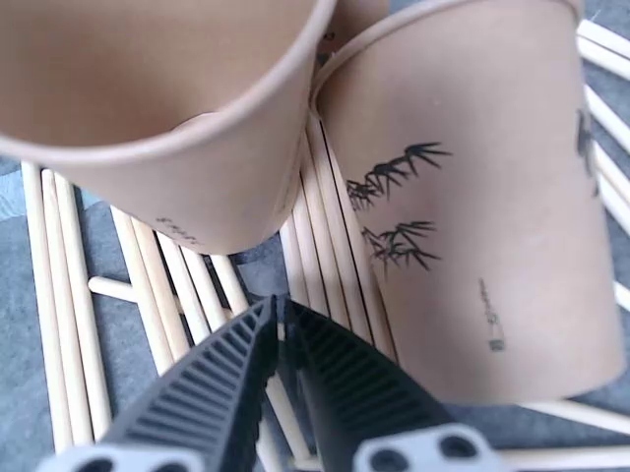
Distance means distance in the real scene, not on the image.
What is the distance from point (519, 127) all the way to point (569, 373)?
5.3 cm

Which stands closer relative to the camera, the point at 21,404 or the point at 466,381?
the point at 466,381

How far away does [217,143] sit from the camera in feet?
0.209

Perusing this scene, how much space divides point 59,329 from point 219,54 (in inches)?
4.03

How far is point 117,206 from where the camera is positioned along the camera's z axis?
8.7 centimetres

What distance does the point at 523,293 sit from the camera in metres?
0.094

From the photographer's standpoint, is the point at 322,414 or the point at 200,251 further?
the point at 200,251

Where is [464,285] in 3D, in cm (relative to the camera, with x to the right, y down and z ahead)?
(3.4, 1.1, 9.9)

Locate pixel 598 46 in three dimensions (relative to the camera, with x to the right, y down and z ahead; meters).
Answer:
(0.107, -0.071, 0.166)

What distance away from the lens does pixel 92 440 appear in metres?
0.138

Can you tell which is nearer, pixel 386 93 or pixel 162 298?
pixel 386 93

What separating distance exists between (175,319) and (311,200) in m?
0.060

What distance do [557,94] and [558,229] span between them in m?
0.029

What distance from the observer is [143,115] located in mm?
141

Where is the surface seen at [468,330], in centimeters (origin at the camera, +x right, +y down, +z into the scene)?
(3.5, 2.1, 10.0)

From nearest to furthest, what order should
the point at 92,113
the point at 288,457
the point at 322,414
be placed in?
the point at 322,414 < the point at 92,113 < the point at 288,457

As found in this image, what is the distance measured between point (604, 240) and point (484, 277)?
3.2 cm

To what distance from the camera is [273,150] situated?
8.3cm

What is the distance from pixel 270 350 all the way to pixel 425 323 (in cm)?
4.1

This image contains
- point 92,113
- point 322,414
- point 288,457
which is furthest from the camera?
point 288,457

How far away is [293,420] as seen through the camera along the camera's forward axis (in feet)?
0.455

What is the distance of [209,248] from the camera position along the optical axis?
0.430 ft

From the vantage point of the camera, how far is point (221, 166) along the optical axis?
0.239 ft
